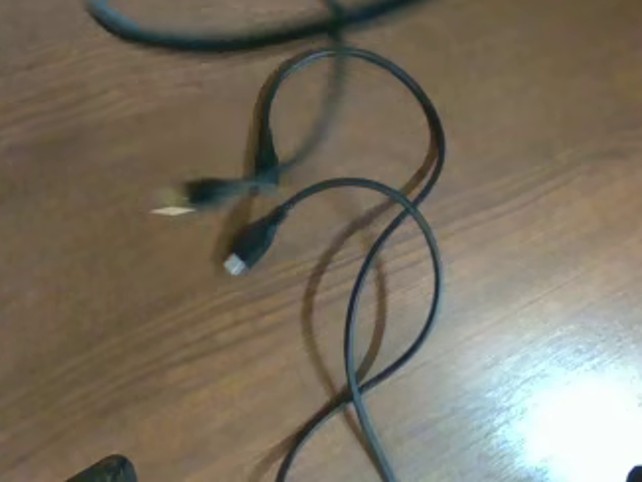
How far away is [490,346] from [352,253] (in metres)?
0.128

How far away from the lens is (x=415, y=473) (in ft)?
1.422

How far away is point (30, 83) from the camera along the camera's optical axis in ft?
1.376

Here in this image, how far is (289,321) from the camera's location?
1.419 ft

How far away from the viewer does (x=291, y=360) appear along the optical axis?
42.6 centimetres

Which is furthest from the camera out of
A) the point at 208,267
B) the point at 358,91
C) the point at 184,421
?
the point at 358,91

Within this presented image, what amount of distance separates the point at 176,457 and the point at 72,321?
102 mm

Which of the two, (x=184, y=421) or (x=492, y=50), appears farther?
(x=492, y=50)

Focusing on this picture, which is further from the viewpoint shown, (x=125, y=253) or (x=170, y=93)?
(x=170, y=93)

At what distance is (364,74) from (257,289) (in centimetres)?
18.6

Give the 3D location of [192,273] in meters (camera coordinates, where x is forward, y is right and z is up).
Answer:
(0.421, -0.081, -0.021)

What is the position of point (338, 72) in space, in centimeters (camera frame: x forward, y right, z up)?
(48.7, 1.4, 12.6)

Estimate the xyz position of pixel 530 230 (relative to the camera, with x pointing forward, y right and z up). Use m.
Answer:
(0.507, 0.170, 0.009)

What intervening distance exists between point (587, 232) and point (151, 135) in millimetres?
352

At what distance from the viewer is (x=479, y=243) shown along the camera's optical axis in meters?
0.489

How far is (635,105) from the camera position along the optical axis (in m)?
0.574

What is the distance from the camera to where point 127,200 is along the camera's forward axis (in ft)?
1.378

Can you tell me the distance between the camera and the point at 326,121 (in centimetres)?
47.5

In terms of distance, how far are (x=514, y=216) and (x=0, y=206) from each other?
35.9 cm

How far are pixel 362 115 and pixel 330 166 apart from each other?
50 millimetres

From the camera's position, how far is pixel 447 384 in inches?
17.91

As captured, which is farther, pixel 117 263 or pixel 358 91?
pixel 358 91

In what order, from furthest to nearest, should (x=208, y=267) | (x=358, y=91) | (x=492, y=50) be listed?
(x=492, y=50)
(x=358, y=91)
(x=208, y=267)
